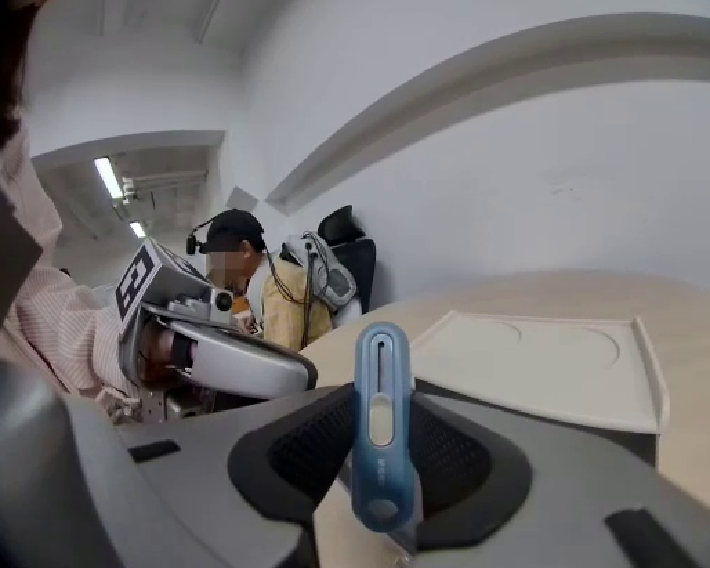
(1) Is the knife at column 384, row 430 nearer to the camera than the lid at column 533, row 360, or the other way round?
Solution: The knife.
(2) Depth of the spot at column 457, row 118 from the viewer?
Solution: Around 54.4 cm.
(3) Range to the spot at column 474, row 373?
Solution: Around 16.8 cm.
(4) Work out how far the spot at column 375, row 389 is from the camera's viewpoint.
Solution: Around 10.5 cm.
